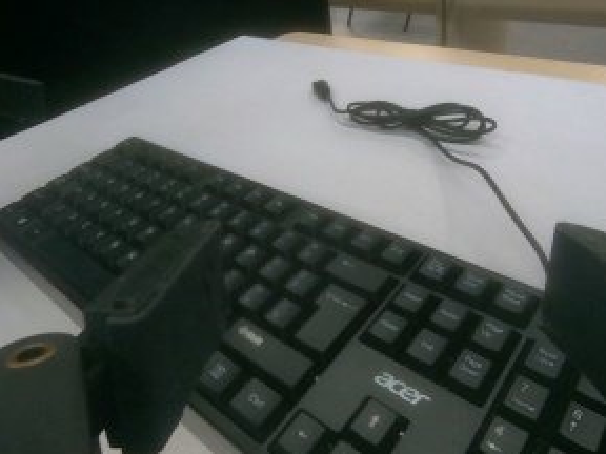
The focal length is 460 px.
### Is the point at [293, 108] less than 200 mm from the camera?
No

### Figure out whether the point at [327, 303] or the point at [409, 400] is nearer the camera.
The point at [409, 400]

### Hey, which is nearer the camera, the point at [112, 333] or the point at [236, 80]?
The point at [112, 333]

